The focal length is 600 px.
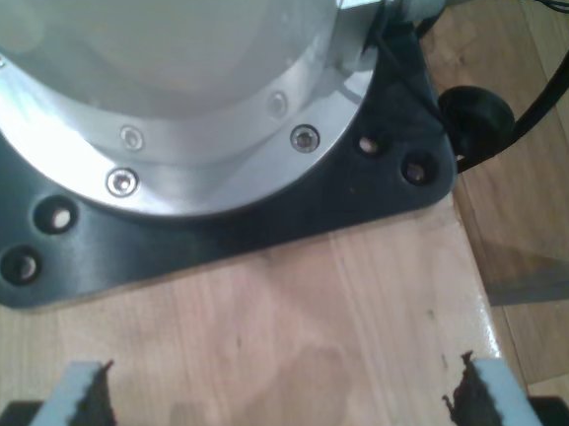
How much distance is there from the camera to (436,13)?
0.505 feet

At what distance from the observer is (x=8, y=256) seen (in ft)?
0.582

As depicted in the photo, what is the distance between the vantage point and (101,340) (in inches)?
7.05

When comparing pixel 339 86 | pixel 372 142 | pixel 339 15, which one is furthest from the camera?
pixel 372 142

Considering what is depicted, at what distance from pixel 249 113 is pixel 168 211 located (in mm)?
59

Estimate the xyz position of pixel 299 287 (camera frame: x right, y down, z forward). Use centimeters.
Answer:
(0.5, 2.3, 18.4)

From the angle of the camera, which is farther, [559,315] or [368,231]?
[559,315]

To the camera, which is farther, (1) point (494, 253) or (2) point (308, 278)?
(1) point (494, 253)

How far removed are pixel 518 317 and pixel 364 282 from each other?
2.721 feet

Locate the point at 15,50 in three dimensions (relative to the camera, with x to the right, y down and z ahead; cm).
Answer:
(-3.9, -2.4, 9.0)

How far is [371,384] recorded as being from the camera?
18.1cm

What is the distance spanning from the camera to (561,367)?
916 millimetres

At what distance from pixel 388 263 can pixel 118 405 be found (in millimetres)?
90

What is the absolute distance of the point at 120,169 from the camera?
0.525 feet

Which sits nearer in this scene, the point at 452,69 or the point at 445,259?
the point at 445,259

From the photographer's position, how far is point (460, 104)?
191mm

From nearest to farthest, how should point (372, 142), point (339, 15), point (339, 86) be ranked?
point (339, 15), point (339, 86), point (372, 142)

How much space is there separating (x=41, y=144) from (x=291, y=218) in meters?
0.073

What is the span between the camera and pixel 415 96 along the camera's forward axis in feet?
0.618

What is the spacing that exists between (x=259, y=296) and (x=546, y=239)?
883 mm

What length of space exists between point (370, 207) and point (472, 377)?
3.01 inches

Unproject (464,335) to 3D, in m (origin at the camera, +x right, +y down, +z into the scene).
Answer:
(0.055, 0.038, 0.184)

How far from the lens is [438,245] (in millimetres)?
188
